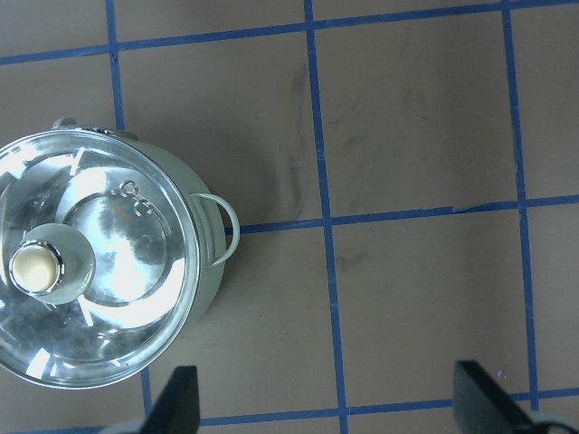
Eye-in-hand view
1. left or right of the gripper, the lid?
It's left for the lid.
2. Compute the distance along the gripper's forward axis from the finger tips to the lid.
Around 18.4 centimetres to go.
